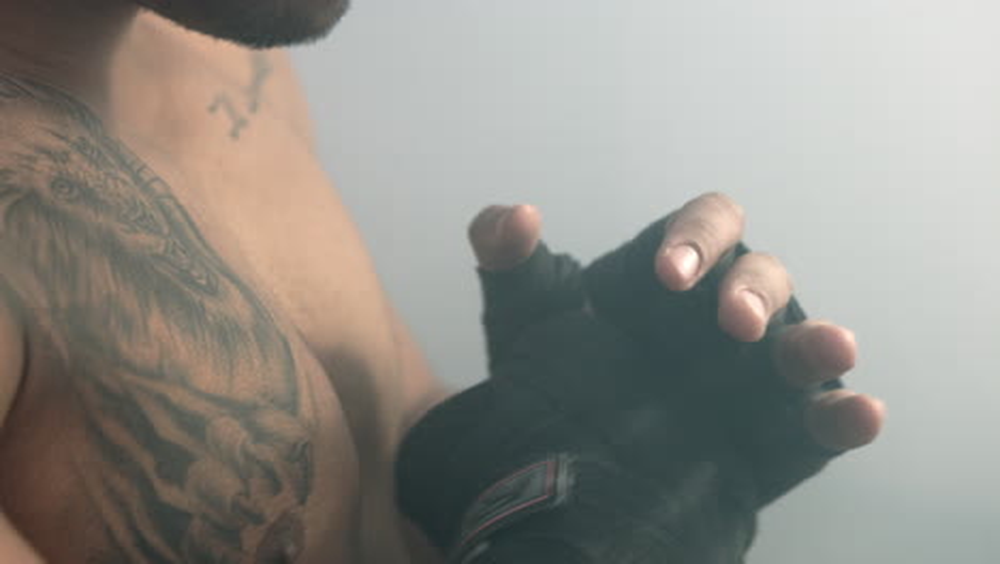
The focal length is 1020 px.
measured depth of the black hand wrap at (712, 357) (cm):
34.4
